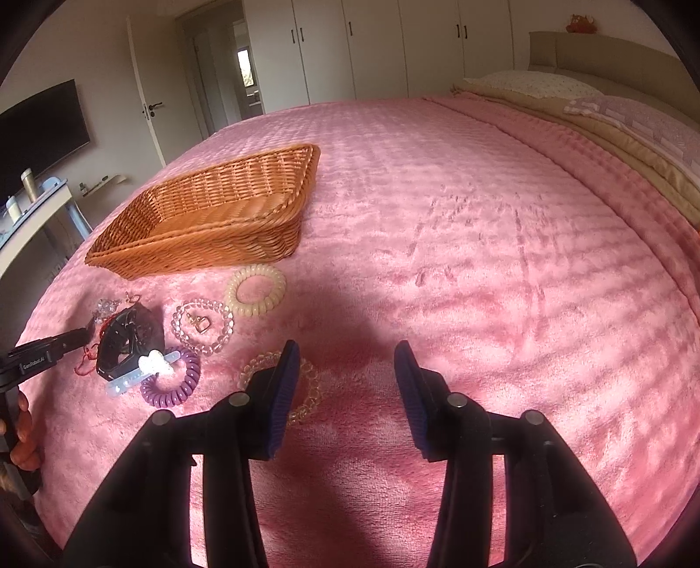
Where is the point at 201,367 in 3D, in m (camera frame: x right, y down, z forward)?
(-0.106, 0.060, 0.167)

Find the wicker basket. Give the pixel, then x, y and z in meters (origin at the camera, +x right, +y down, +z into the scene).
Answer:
(197, 238), at (-0.120, -0.036, 0.187)

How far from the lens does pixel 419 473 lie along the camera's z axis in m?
0.11

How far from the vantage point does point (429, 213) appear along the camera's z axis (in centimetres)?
27.7

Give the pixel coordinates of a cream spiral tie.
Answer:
(256, 291)

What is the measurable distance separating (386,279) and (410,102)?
3.814 ft

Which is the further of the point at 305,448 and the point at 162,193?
the point at 162,193

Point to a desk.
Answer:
[40, 210]

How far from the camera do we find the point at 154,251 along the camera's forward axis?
193 mm

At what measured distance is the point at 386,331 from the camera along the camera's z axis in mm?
175

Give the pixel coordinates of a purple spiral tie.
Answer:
(173, 385)

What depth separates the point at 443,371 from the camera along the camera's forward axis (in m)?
0.15

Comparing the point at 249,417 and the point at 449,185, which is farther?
the point at 449,185

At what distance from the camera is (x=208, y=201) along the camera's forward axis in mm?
344

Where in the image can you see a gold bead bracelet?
(312,392)

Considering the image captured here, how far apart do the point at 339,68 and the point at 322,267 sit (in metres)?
2.07

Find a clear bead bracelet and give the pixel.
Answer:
(204,326)

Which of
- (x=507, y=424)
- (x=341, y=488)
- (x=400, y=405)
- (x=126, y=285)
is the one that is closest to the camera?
(x=507, y=424)

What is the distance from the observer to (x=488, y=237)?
0.24m

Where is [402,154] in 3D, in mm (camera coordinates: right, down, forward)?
(93, -225, 423)

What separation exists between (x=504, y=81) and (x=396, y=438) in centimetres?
138.7

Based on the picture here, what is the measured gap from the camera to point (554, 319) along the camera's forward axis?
0.16 meters

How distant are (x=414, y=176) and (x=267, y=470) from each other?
37.1 cm
